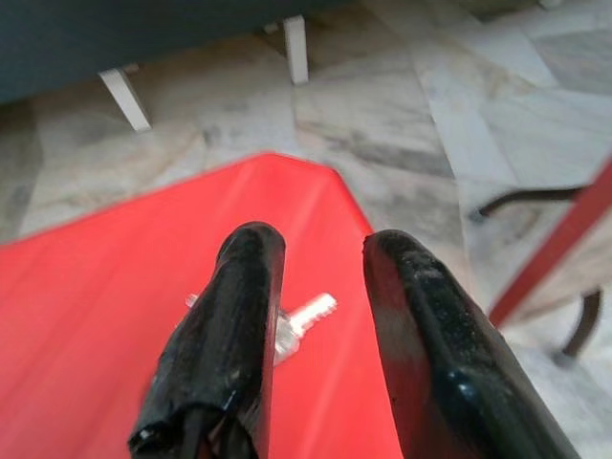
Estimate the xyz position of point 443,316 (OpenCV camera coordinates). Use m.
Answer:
(0.022, 0.015, 0.060)

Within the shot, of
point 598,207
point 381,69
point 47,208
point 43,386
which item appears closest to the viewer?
point 43,386

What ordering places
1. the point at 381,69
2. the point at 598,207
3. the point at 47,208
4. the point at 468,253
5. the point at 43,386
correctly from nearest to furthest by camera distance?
the point at 43,386
the point at 598,207
the point at 468,253
the point at 47,208
the point at 381,69

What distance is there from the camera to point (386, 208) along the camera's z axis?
760 millimetres

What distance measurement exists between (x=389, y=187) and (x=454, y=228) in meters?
0.15

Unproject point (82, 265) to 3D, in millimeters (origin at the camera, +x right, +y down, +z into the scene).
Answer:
(-130, 24, 226)

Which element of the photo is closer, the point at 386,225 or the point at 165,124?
the point at 386,225

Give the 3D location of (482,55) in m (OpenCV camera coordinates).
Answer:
(0.450, -0.423, 0.964)

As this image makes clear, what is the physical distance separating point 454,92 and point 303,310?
86.7 centimetres

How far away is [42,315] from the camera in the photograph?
0.688 feet

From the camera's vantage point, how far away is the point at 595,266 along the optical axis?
12.02 inches

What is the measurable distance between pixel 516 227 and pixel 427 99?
0.36m

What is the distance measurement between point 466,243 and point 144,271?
62.2 centimetres

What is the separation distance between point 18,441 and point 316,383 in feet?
0.45

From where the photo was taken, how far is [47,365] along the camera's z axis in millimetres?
194

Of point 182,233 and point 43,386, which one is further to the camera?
point 182,233

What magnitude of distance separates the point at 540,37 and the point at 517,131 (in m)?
0.34

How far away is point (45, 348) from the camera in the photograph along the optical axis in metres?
0.20

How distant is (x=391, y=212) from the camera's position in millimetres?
755

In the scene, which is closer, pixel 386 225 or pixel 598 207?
pixel 598 207

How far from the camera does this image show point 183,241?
0.23 meters

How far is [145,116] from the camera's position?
2.984ft

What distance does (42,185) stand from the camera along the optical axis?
2.809 ft
